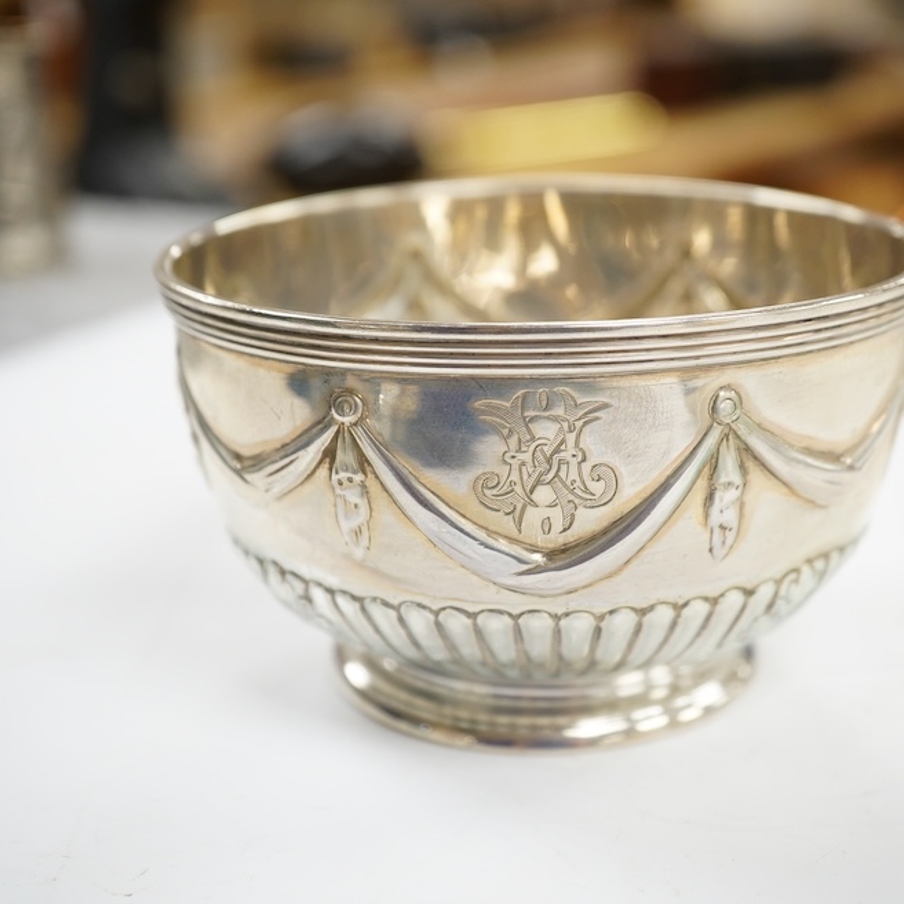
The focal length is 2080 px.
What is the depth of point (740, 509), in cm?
33.1
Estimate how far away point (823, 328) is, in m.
0.33
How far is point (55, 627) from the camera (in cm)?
40.8
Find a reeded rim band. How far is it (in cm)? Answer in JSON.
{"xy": [546, 335], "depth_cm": 31.0}
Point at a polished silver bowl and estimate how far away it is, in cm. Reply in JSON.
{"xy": [543, 430], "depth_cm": 31.8}
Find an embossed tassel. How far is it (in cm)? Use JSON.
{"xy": [350, 494], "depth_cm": 32.9}
